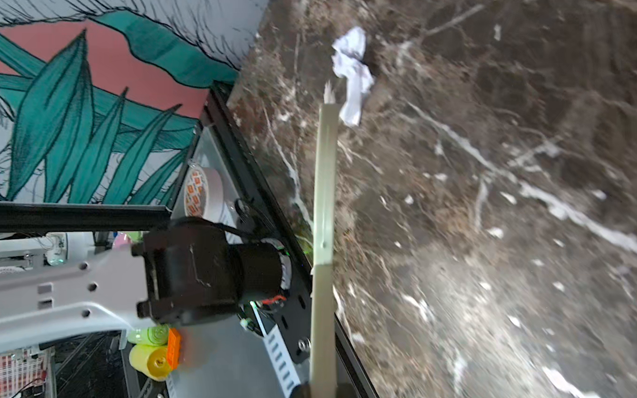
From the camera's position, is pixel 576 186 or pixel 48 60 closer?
pixel 576 186

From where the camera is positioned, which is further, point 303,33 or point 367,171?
point 303,33

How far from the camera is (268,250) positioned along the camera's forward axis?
1.120 feet

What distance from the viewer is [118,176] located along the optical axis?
0.566 metres

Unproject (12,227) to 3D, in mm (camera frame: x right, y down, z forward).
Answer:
(-485, 43, 500)

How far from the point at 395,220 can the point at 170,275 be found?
194mm

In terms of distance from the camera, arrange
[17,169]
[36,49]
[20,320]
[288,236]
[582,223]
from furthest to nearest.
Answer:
[17,169], [36,49], [288,236], [20,320], [582,223]

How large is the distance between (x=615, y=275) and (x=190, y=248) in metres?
0.287

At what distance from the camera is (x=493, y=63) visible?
225 mm

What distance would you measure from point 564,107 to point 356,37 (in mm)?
168

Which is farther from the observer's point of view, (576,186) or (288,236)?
(288,236)

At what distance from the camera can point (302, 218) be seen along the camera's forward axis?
0.358m

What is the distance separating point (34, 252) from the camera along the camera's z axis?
39.28 inches

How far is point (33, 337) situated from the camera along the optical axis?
0.743 feet

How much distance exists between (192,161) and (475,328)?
502 millimetres

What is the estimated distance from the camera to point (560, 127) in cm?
19.4

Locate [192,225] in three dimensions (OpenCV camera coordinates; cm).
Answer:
(-11.1, 2.3, 27.9)

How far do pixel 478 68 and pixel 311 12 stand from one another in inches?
8.20

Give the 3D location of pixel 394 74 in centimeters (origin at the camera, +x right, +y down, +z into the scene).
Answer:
(6.6, -10.0, 28.2)

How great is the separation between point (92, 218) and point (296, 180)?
0.437 meters

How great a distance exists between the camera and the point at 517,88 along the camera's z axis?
0.698 feet

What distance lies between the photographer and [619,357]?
167 millimetres

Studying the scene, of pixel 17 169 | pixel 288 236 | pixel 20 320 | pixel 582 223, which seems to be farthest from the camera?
pixel 17 169
